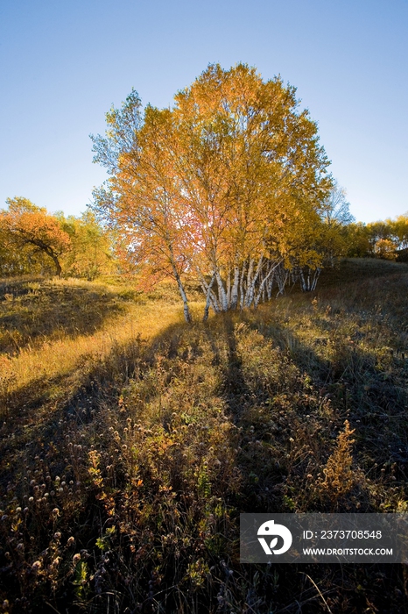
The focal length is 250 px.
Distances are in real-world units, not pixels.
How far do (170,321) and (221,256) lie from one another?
4336 millimetres

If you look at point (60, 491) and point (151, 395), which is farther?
point (151, 395)

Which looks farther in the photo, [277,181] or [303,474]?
[277,181]

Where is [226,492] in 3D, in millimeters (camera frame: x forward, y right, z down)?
(2977, 263, 2183)

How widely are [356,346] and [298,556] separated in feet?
15.0

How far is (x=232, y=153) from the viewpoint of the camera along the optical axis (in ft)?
33.8

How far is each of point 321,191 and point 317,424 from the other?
13153 millimetres

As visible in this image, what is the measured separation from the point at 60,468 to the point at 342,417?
14.1ft

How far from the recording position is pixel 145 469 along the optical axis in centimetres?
318

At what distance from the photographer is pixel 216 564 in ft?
7.77

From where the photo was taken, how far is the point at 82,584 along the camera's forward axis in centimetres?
217

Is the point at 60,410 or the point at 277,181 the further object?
the point at 277,181

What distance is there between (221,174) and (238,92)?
13.6ft

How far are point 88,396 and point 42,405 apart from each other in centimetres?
96

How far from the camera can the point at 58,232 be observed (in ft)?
95.7

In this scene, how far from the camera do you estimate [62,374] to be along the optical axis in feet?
23.1

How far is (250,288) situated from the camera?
14219mm

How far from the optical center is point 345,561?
2344 millimetres

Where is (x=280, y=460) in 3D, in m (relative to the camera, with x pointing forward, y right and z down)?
(3.34, 1.01, 2.02)

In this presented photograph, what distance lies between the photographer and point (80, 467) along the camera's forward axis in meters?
3.31

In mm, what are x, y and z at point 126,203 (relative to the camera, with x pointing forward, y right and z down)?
(11117, -3411, -4529)

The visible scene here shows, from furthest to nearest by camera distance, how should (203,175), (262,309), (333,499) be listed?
1. (262,309)
2. (203,175)
3. (333,499)

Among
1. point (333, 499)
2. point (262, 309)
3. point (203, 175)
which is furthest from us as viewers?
point (262, 309)
